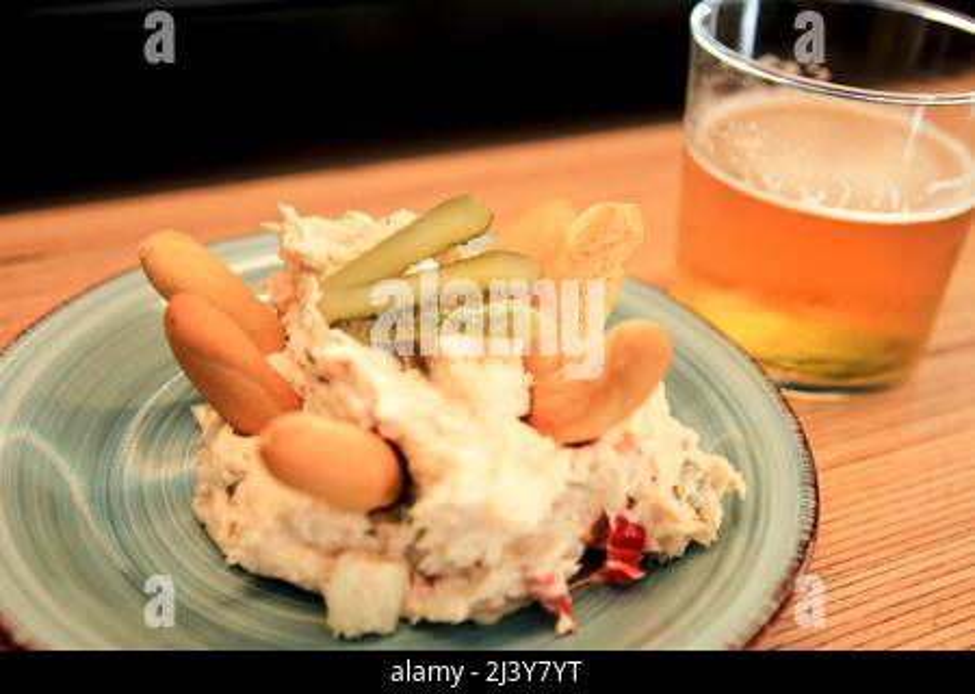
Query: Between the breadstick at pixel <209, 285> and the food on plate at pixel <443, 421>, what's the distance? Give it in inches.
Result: Just about 3.1 in.
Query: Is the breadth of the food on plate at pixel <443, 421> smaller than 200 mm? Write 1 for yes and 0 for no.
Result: 1
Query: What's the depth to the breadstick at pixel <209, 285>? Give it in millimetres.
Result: I'd estimate 396 mm.
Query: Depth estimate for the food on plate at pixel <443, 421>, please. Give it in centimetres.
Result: Somewhere near 35.4 cm.
